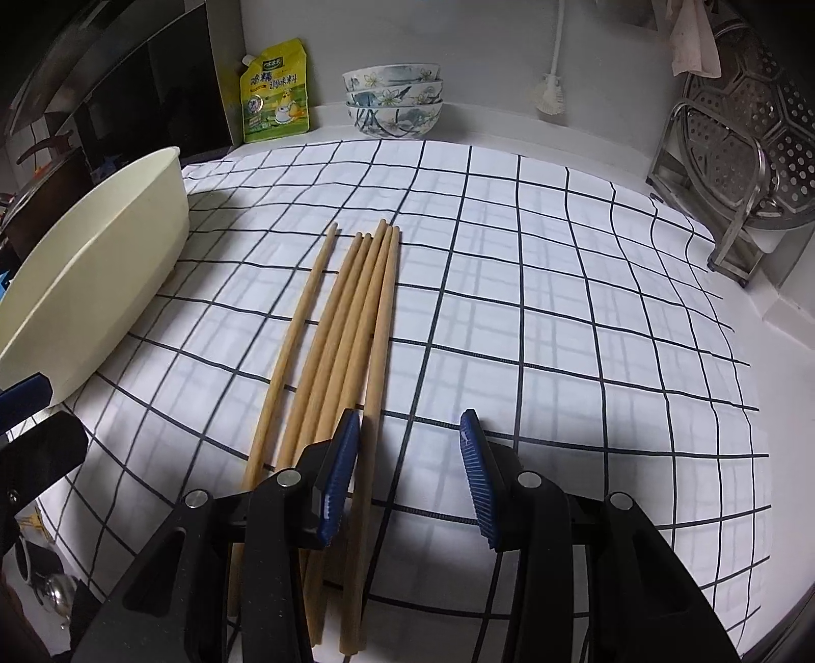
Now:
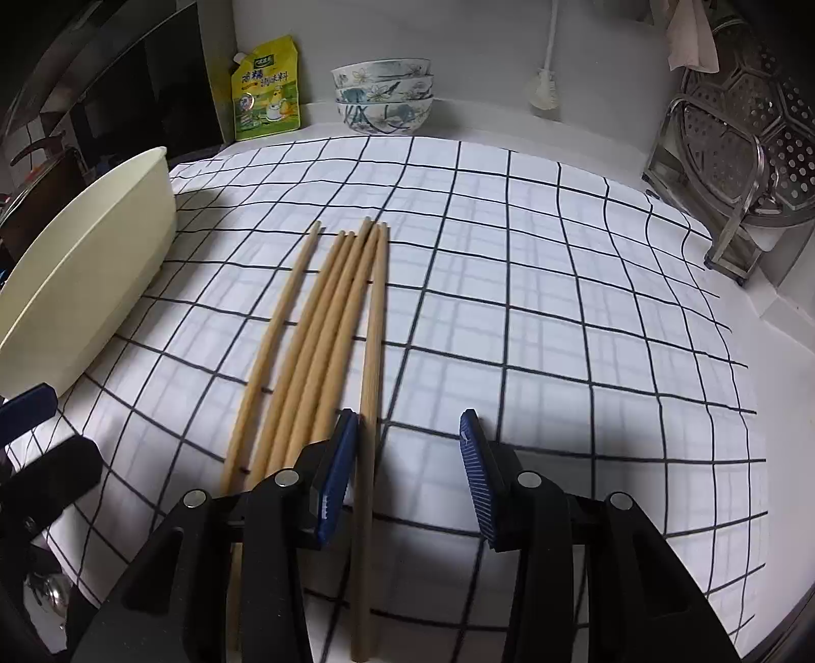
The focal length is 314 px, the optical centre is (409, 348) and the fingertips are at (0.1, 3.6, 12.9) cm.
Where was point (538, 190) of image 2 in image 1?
[547, 195]
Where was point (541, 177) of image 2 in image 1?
[550, 182]
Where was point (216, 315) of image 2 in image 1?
[235, 314]
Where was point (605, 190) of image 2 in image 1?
[611, 194]
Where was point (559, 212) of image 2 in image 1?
[567, 216]
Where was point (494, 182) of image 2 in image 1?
[505, 186]
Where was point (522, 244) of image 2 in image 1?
[534, 246]
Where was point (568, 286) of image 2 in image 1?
[578, 287]
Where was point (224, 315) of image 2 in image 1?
[243, 314]
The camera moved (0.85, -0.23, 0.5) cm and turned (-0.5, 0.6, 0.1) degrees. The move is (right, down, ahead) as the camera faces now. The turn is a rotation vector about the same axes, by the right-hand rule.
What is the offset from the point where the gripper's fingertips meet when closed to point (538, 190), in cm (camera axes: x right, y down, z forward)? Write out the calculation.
Same point in image 1: (547, 195)
Lens distortion: too large to triangulate
Estimated depth ≈ 23.7 cm
Right of the camera ≈ 11.5 cm
Down from the camera ≈ -14.0 cm
Offset = (right, down, depth) - fingertips = (11.5, -14.0, 23.7) - (0.1, 3.6, 12.9) = (11.4, -17.6, 10.8) cm
Between the fingers? no
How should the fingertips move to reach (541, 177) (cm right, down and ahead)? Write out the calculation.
Same point in image 1: (550, 182)
Lens distortion: too large to triangulate
Estimated depth ≈ 23.4 cm
Right of the camera ≈ 11.9 cm
Down from the camera ≈ -15.3 cm
Offset = (right, down, depth) - fingertips = (11.9, -15.3, 23.4) - (0.1, 3.6, 12.9) = (11.8, -18.9, 10.5) cm
Between the fingers? no
